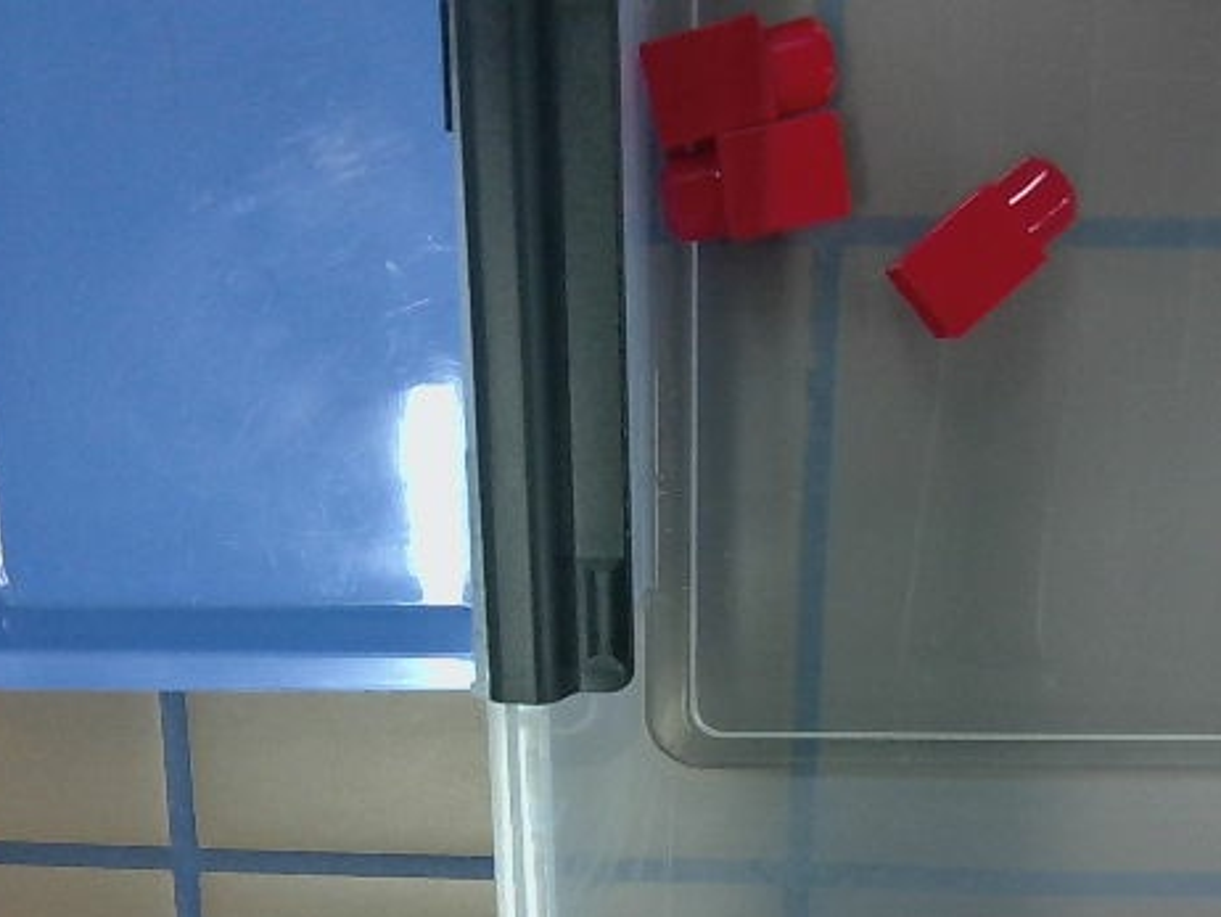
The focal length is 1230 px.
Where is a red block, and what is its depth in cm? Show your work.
Position in the image: (989, 244)
Edges: (914, 311), (1067, 177)
Size in pixels = √((1067 - 914)² + (311 - 177)²) = 203 px
Real size ≈ 6.0 cm
Depth = focal length · real size / size in pixels = 1230 · 6.0 / 203 = 36.4 cm
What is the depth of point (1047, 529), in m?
0.435
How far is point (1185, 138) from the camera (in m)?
0.403
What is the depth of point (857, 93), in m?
0.404
